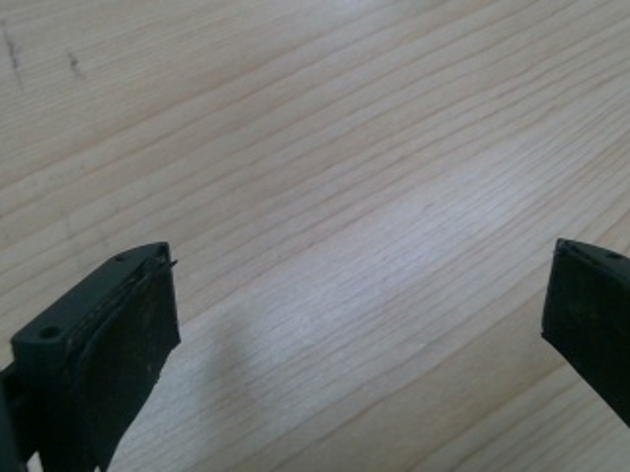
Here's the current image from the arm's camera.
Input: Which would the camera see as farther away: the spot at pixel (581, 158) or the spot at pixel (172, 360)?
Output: The spot at pixel (581, 158) is farther.
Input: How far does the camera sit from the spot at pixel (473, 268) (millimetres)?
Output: 130 mm or so.
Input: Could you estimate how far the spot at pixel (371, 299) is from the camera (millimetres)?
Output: The camera is 127 mm from the spot at pixel (371, 299).
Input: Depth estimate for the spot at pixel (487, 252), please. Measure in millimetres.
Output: The camera is 131 mm from the spot at pixel (487, 252).
